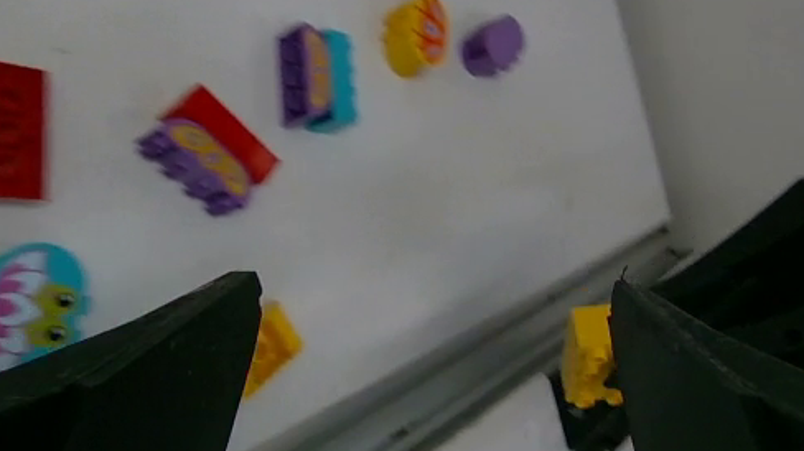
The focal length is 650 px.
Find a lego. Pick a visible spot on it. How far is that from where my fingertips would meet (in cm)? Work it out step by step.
Where the fingertips would meet: at (429, 290), depth ≈ 14.9 cm
Lego: at (4, 112), depth ≈ 29.0 cm
Ahead = object depth − fingertip depth = 29.0 − 14.9 = 14.1 cm
Right of the fingertips ≈ -19.9 cm
Down from the fingertips ≈ -6.4 cm
Distance = √(ahead² + right² + down²) = √(14.1² + (-19.9)² + (-6.4)²) = 25.2 cm
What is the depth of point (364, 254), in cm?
46.1
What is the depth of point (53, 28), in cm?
33.2
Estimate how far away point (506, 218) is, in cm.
58.8
